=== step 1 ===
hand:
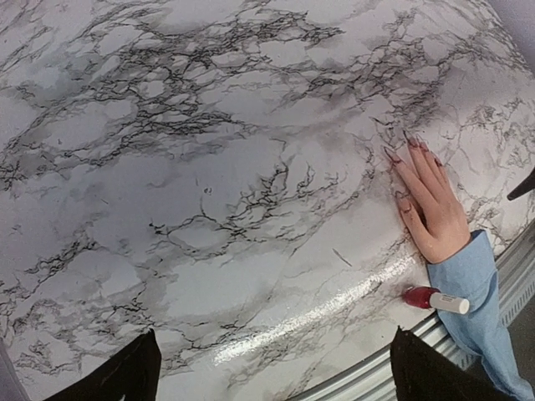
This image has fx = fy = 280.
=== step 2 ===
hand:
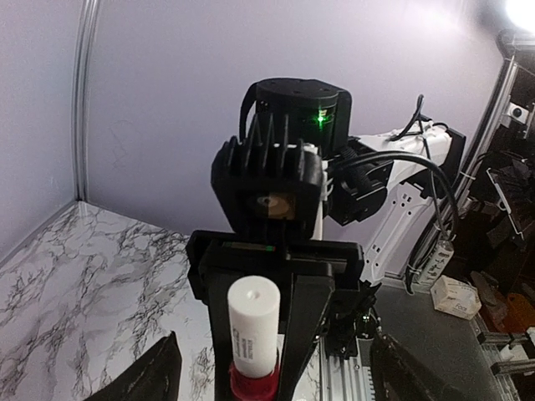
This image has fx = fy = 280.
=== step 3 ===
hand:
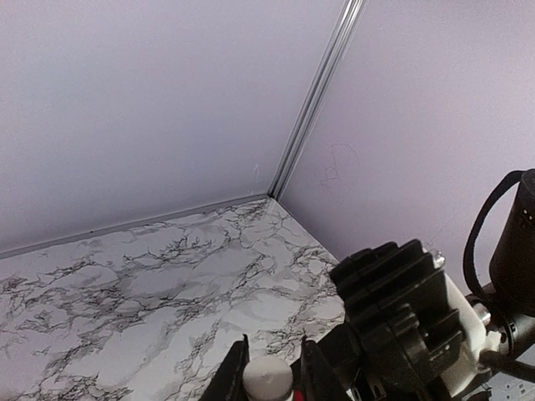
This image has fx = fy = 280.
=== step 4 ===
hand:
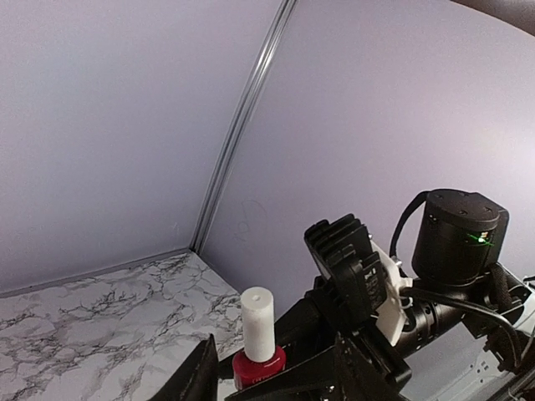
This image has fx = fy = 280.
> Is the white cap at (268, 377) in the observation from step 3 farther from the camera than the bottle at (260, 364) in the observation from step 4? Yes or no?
no
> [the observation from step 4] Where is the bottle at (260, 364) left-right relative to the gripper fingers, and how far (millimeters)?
left by 8 millimetres
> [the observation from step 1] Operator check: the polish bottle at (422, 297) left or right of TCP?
right
